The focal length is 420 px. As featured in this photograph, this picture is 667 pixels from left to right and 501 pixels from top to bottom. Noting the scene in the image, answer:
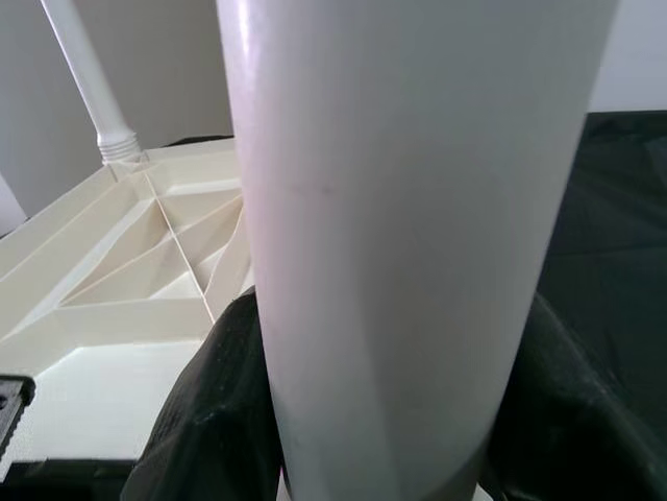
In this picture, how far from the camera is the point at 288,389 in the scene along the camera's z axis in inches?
2.30

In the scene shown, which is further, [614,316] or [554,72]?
[614,316]

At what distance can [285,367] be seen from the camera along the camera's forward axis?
0.187ft

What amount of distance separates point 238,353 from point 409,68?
0.148ft

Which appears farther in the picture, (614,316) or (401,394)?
(614,316)

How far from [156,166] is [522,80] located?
51.2cm

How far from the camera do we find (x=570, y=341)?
61mm

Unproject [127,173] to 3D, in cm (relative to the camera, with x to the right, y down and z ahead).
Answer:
(-23.9, -8.4, 48.8)

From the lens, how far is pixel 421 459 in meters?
0.057

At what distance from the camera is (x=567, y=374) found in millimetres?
56

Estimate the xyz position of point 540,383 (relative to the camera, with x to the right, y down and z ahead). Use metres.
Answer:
(0.027, 0.018, 0.056)

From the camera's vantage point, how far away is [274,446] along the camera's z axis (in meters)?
0.064

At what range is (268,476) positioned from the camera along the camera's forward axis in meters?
0.062

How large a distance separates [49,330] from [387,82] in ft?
1.035

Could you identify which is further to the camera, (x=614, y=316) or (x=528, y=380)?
(x=614, y=316)

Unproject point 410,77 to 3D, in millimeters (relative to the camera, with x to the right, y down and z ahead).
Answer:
(8, -17, 43)

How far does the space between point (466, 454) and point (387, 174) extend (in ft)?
0.136

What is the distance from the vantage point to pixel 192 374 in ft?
0.202

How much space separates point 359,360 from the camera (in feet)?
0.170

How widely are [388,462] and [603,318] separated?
0.294 metres
